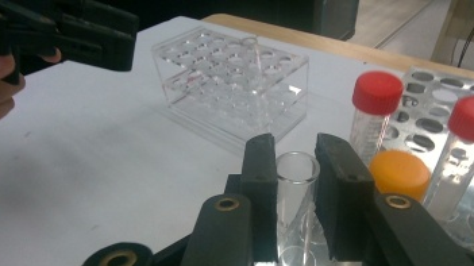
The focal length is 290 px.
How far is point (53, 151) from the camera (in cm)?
30.9
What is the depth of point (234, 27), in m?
0.60
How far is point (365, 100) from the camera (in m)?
0.13
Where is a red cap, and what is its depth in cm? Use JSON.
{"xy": [378, 89], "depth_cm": 12.8}
